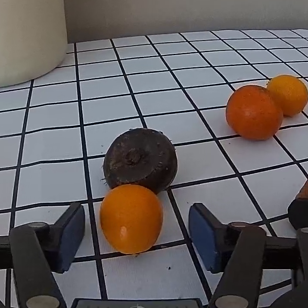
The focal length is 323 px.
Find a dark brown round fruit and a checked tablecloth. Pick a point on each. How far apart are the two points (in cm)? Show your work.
Dark brown round fruit: pixel (140, 165), depth: about 17.3 cm
Checked tablecloth: pixel (8, 137), depth: about 24.1 cm
Offset in the image plane: about 10.5 cm
Depth offset = 24.1 - 17.3 = 6.8 cm
Total distance = sqrt(offset in the image plane^2 + depth offset^2) = sqrt(10.5^2 + 6.8^2) = 12.5 cm
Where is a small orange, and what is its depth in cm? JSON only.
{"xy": [131, 218], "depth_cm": 14.2}
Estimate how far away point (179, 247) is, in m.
0.16
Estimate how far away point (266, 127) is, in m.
0.21
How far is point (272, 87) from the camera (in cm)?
24.8
